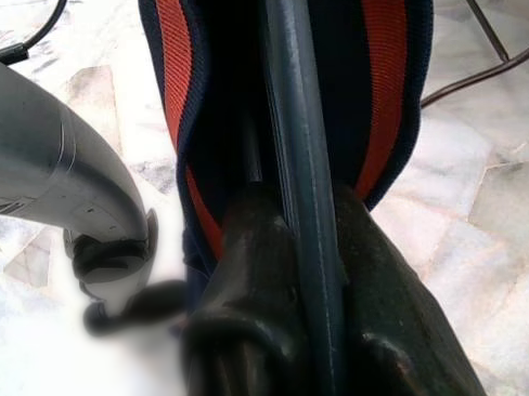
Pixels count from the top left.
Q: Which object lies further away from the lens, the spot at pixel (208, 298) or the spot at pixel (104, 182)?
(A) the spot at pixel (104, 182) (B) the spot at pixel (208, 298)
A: A
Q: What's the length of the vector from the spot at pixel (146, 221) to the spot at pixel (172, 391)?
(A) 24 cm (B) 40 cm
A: B
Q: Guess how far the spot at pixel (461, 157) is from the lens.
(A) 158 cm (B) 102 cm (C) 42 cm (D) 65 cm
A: B
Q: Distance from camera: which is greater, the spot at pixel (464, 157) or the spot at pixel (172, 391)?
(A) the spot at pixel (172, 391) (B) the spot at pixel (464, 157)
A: B
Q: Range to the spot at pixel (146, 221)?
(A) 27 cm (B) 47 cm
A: B
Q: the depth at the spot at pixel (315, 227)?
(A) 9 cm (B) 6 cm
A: B
